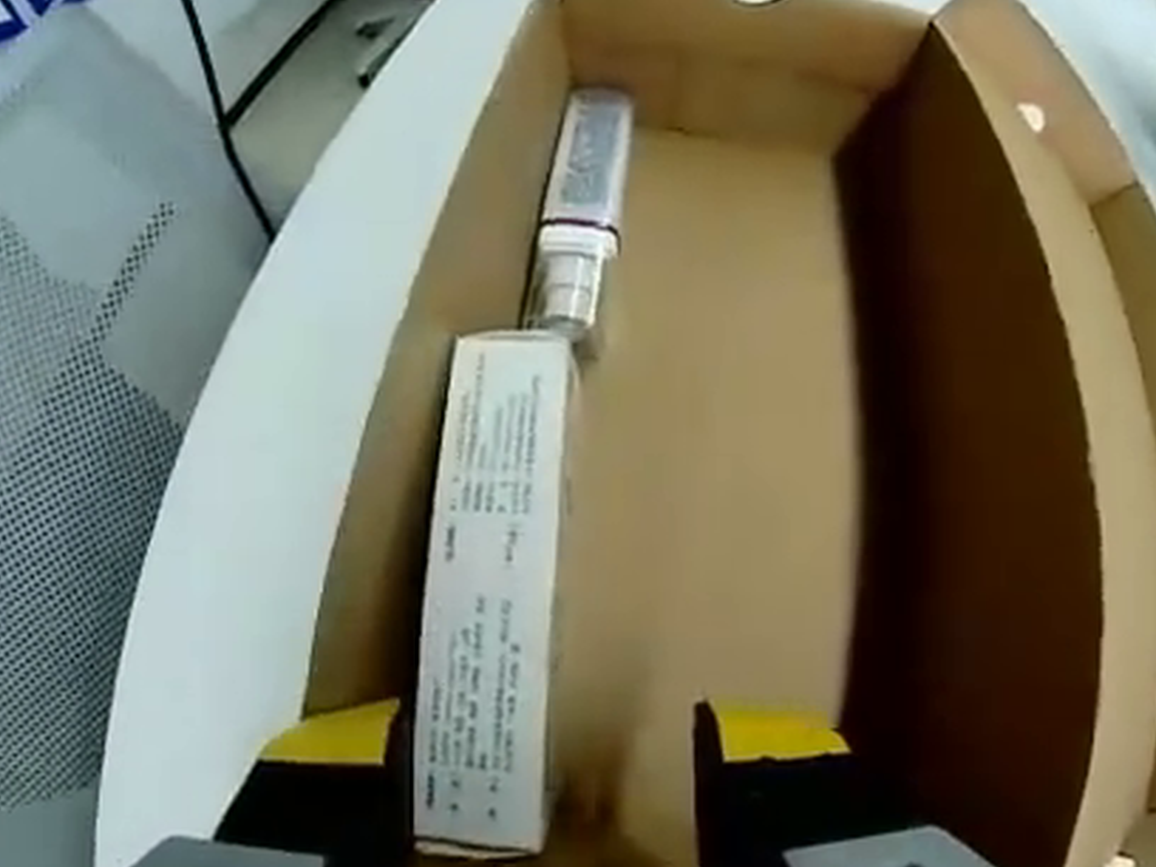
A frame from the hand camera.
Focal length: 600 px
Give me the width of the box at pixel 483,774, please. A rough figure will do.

About 3 cm

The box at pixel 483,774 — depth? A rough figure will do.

About 11 cm

